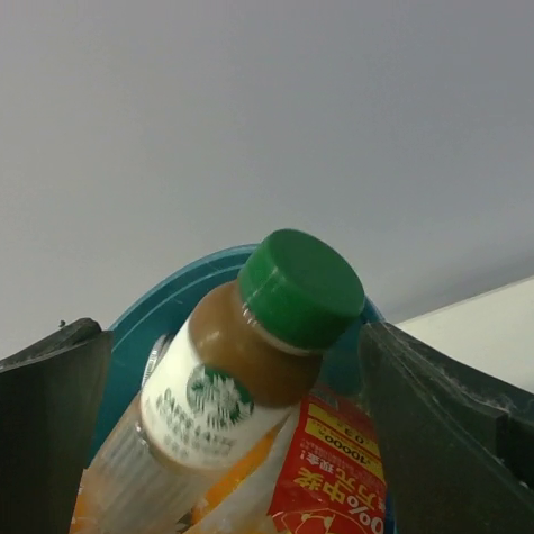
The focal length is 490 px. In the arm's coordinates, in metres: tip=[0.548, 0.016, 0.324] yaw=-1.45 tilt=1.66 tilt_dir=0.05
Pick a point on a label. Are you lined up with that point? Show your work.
Label: pixel (205, 422)
Spot straight below the gripper: (332, 401)
Offset right in the image ≈ -0.044 m
Offset up in the image ≈ -0.002 m
Image right, in the arm's axes = (cos(yaw), sin(yaw)) = (cos(-1.45), sin(-1.45)) = (0.121, -0.993)
Image up, in the arm's axes = (-sin(yaw), cos(yaw)) = (0.993, 0.121)
Move = offset right × image right + offset up × image up = -0.044 × (0.121, -0.993) + (-0.002) × (0.993, 0.121) = (-0.007, 0.043) m
New position = tip + move = (0.548, 0.016) + (-0.007, 0.043) = (0.541, 0.059) m
Length of the move = √((-0.007)² + 0.043²) = 0.044 m
Lined up (within 0.02 m)? 0.044 ≥ 0.02, so no
